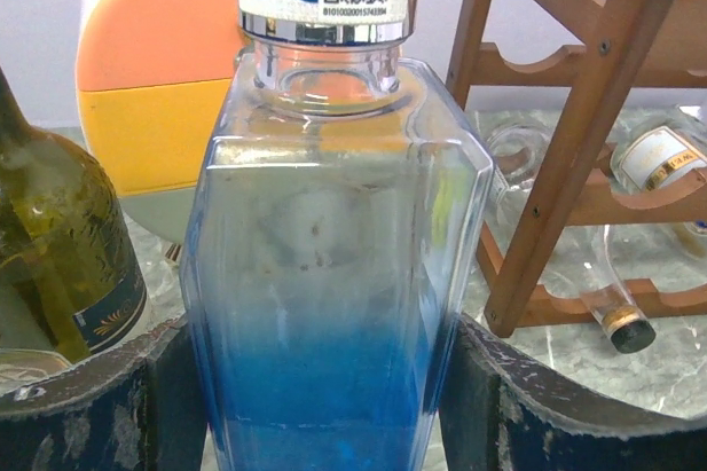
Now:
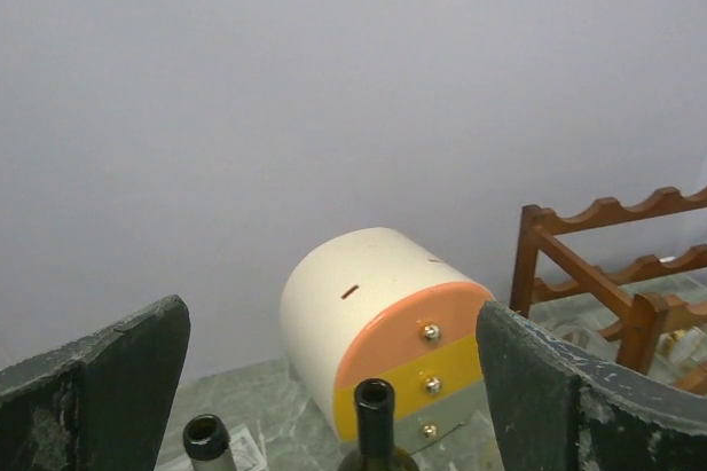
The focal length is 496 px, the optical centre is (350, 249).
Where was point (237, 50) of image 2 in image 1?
out of view
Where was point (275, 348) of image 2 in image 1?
hidden
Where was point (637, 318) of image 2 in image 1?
[611, 22]
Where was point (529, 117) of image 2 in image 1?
out of view
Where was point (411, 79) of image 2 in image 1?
out of view
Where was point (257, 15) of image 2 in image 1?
out of view
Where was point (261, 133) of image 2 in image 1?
out of view
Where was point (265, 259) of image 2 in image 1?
out of view
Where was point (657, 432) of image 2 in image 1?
on the gripper
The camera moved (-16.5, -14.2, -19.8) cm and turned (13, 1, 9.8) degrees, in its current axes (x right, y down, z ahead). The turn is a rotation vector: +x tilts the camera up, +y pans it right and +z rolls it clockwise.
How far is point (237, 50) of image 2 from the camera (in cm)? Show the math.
In image 1: out of view, so can't triangulate
Estimated depth ≈ 59.4 cm
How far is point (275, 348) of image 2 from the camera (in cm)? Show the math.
In image 1: hidden, so can't triangulate
Estimated depth ≈ 80.6 cm
